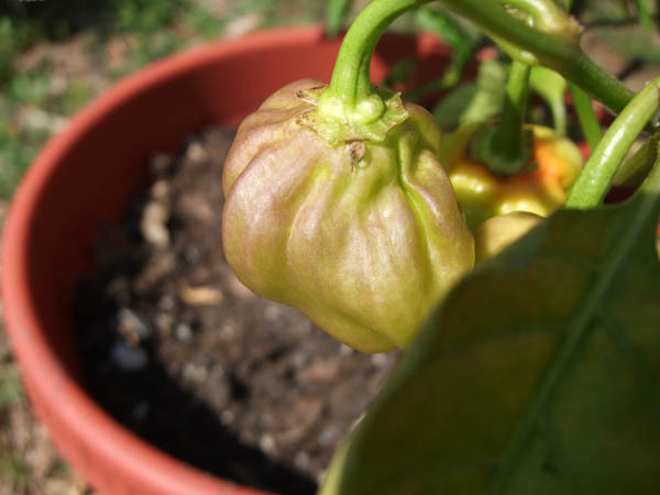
**How wide does the hand have to open to take the green pepper fruit @ (343, 218)? Report lengths in inches. Round it. Return JSON.**
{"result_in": 2}

**distance from camera to the green pepper fruit @ (343, 218)? Report lengths in inches. Round it. Return JSON.**
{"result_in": 9}

**I need the actual distance from the habanero pepper @ (516, 187) to the green pepper fruit @ (343, 218), not the on-screen one. Report lengths in inches. Round it. Return JSON.**
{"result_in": 3}

